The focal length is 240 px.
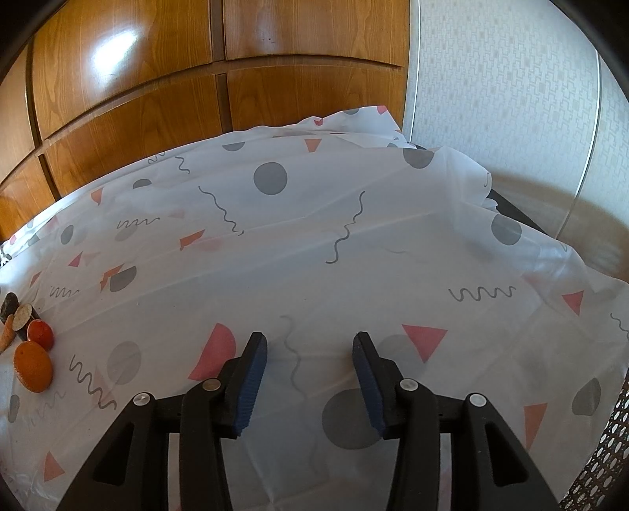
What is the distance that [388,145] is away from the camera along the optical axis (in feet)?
1.00

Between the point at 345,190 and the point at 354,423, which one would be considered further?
the point at 345,190

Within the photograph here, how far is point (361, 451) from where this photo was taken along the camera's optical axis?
8.4cm

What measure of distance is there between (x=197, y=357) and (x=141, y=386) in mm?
42

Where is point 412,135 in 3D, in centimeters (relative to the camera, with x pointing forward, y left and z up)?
(45.8, -24.0, 32.2)

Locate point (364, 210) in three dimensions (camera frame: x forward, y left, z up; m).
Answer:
(0.203, -0.049, 0.056)

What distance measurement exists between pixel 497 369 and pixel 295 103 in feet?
1.55

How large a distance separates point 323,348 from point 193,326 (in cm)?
7.9

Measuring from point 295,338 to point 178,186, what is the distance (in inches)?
8.04

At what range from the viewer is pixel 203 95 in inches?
11.62

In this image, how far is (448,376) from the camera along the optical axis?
0.11m

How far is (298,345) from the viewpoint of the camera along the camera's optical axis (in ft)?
0.41

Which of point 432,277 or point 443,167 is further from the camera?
point 443,167

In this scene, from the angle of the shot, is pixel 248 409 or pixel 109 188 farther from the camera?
pixel 109 188

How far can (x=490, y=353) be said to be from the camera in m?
0.11

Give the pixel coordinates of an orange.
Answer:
(33, 366)

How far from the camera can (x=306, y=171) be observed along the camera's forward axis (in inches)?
7.84

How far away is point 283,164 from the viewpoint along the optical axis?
0.655 ft
